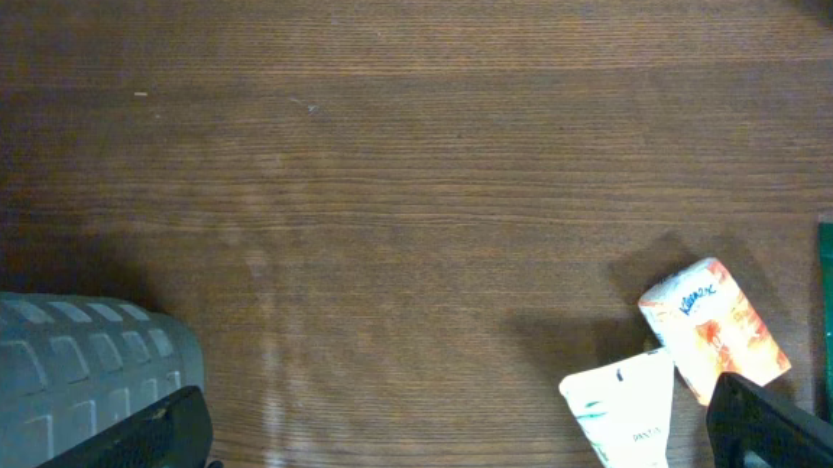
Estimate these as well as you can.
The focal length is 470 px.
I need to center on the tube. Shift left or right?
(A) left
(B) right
B
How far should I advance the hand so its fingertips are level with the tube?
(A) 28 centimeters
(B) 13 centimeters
B
